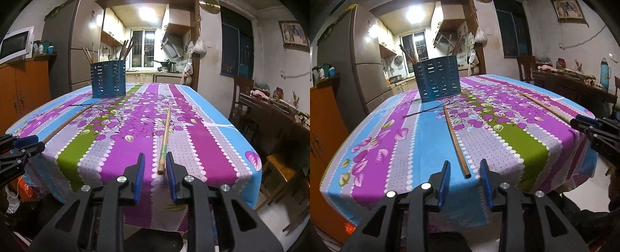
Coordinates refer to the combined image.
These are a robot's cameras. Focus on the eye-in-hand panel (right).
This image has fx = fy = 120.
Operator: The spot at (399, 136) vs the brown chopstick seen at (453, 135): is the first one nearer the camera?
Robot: No.
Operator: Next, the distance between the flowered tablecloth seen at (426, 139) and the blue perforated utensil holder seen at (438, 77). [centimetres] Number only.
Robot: 24.5
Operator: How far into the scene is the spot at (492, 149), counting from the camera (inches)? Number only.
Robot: 6.0
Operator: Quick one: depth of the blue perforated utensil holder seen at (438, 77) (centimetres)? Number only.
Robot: 35.1
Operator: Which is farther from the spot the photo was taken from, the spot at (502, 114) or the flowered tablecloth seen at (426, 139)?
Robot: spot at (502, 114)
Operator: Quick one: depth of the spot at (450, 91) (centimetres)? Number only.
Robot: 38.5
